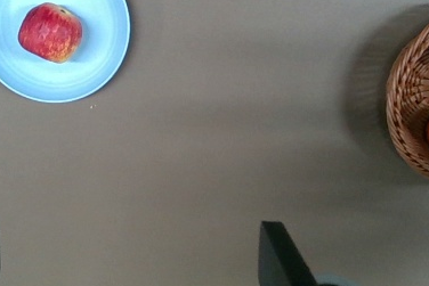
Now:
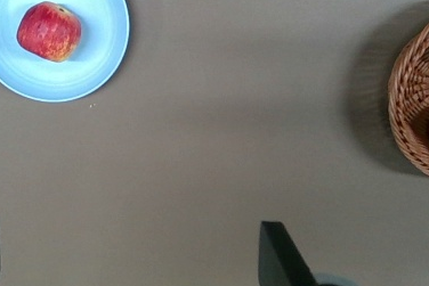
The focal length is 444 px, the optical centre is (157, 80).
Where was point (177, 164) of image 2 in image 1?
[177, 165]
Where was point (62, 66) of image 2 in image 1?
[63, 67]
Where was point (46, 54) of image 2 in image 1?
[47, 54]
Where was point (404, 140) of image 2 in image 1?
[401, 141]
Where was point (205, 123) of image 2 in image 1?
[205, 124]
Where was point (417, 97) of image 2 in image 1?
[414, 99]
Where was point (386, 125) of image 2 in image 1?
[383, 127]
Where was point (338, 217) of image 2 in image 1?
[337, 218]
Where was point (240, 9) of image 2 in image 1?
[240, 11]
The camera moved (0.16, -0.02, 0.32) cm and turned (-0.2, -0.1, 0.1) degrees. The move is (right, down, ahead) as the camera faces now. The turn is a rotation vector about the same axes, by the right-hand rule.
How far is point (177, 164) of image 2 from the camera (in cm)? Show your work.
In image 1: (177, 165)
Lens distortion: small
With the camera's turn undone = (177, 165) rotated by (0.2, 0.1, -0.1) degrees = (178, 163)
Parallax in x = 178 - 177 = 1 px, too small to triangulate
Depth by eye ≈ 62.6 cm
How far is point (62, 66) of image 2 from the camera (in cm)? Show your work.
In image 1: (63, 67)
Lens distortion: small
With the camera's turn undone = (63, 67) rotated by (0.2, 0.1, -0.1) degrees = (64, 66)
Parallax in x = 64 - 62 = 2 px, too small to triangulate
Depth by eye ≈ 58.5 cm
